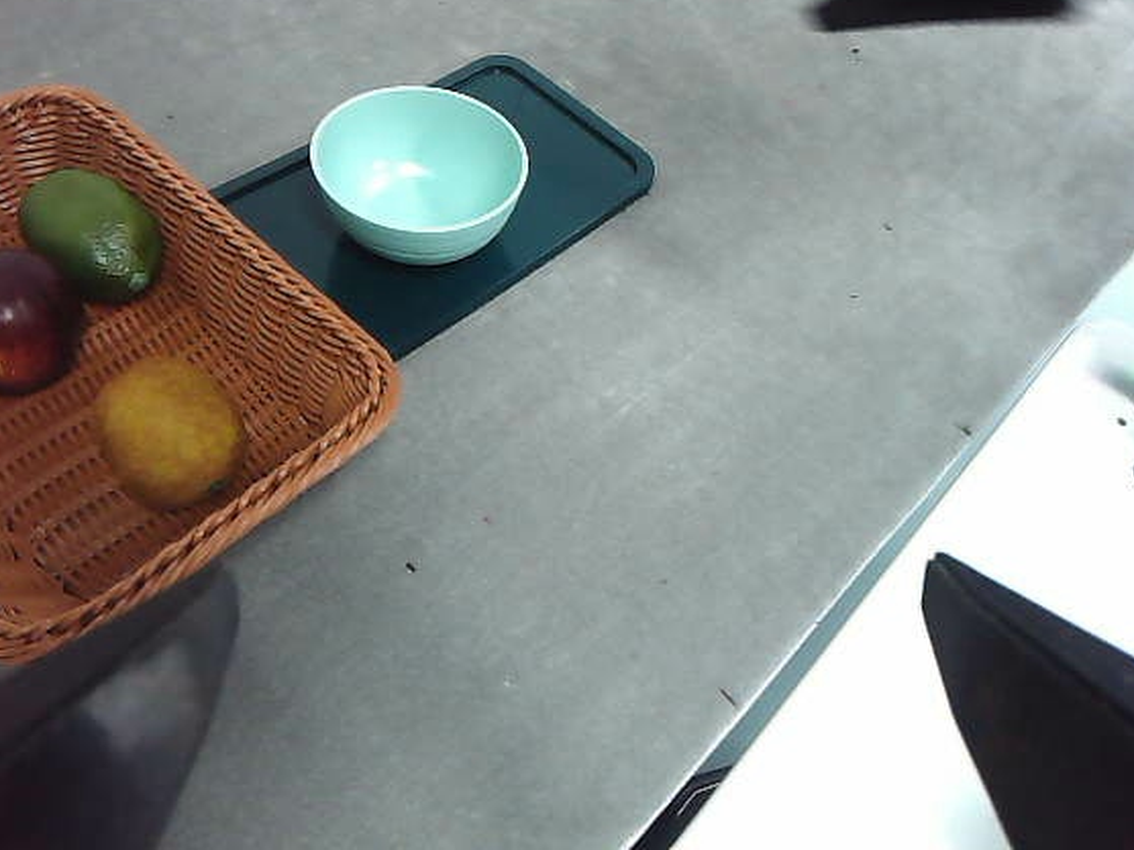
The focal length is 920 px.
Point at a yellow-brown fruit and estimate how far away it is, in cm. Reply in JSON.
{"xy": [172, 433], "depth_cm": 40.1}
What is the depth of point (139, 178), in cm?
49.0
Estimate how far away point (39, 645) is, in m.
0.339
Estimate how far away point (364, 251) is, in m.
0.547
